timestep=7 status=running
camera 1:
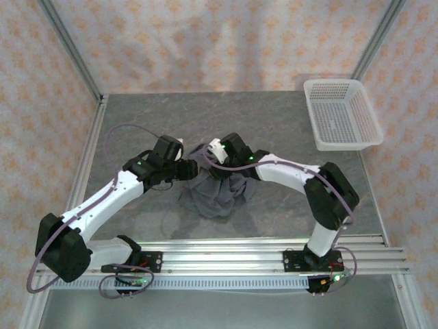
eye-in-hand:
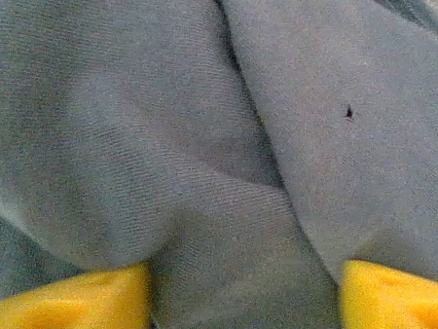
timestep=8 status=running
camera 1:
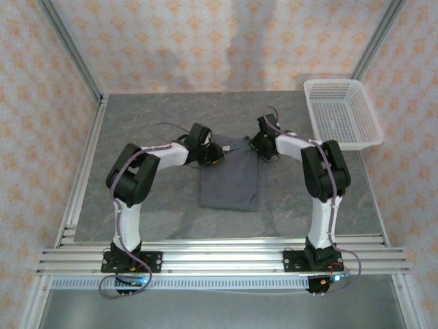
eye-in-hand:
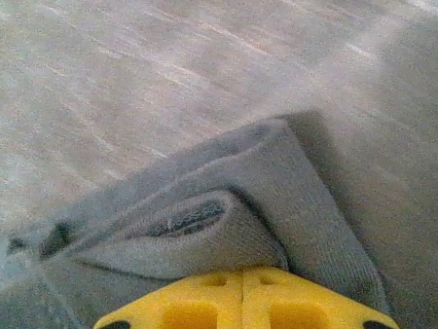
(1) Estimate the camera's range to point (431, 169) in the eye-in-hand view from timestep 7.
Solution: 99 millimeters.
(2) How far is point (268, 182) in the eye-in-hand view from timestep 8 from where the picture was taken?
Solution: 87 millimeters.
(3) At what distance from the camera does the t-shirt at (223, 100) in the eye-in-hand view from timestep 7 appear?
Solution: 93 millimeters.
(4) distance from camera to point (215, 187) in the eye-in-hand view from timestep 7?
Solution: 86 millimeters.
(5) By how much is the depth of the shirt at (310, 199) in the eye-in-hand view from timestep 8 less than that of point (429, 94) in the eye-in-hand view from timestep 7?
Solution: 24 millimeters.
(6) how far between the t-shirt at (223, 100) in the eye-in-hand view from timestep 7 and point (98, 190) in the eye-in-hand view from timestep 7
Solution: 35 millimeters.
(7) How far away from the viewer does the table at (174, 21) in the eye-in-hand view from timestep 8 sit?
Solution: 94 millimeters.
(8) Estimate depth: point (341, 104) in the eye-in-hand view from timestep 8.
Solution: 78 millimeters.
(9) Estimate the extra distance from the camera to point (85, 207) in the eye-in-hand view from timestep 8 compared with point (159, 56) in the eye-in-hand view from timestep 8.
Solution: 26 millimeters.
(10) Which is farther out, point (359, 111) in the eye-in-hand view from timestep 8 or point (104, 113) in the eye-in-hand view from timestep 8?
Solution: Point (104, 113) in the eye-in-hand view from timestep 8.
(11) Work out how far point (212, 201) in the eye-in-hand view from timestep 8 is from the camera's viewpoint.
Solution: 94 millimeters.
